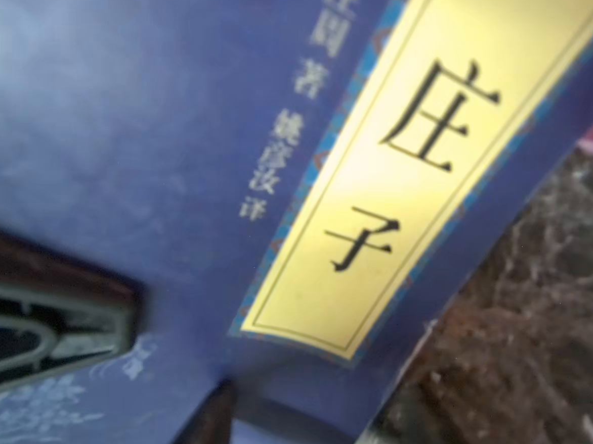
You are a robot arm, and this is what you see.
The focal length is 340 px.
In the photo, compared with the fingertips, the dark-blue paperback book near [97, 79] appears higher.
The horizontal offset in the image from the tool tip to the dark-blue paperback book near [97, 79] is 33 millimetres to the left.
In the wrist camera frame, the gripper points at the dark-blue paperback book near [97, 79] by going up.
